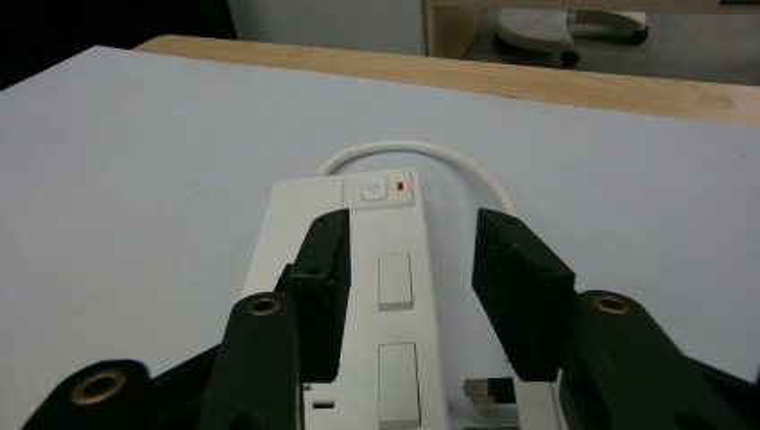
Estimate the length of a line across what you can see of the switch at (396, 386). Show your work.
True size ≈ 1.3 cm
Edge pixels: (379, 386), (416, 386)
Size in the image = 416 - 379 = 37 px
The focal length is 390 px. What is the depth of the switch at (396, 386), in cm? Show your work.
Depth = focal length * true size / size in the image = 390 * 1.3 / 37 = 13.7 cm
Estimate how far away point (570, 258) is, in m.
0.192
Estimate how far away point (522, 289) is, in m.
0.078
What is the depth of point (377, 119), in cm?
30.2
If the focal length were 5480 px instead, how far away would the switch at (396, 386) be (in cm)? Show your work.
Depth = focal length * true size / size in the image = 5480 * 1.3 / 37 = 192.5 cm
